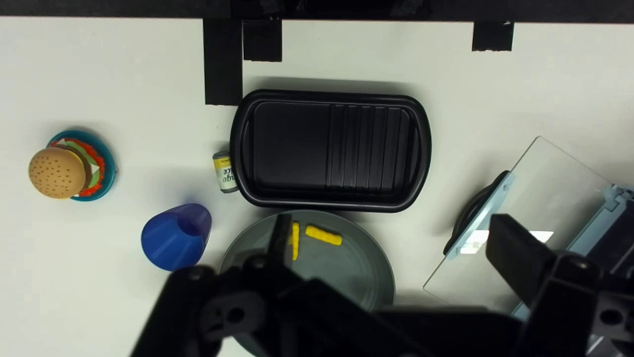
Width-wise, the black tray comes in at 15.2 cm.
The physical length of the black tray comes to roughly 26.0 cm.
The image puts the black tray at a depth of 49.9 cm.
